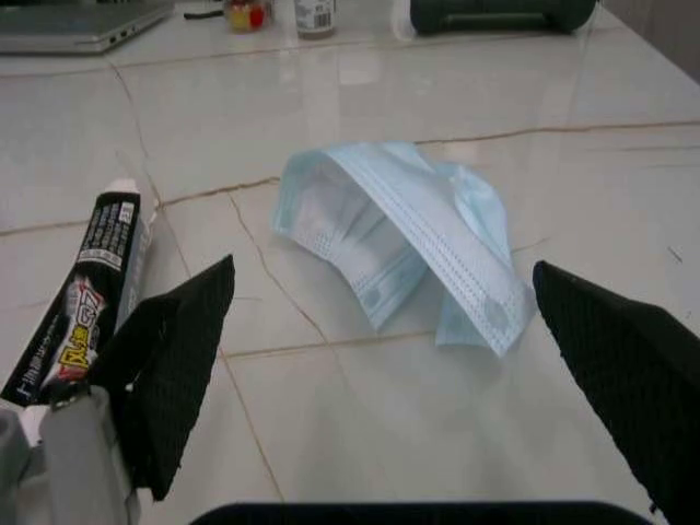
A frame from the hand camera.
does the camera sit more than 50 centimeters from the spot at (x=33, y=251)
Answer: no
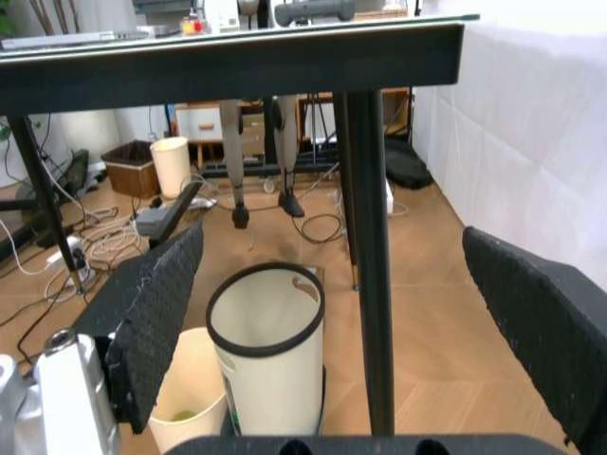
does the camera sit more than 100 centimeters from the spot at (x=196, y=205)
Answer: yes
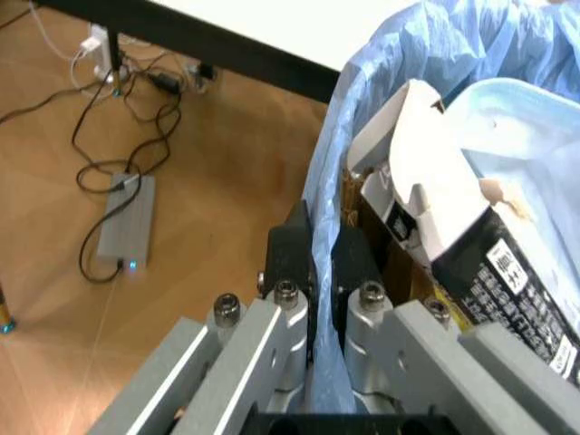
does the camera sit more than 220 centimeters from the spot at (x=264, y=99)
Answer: no
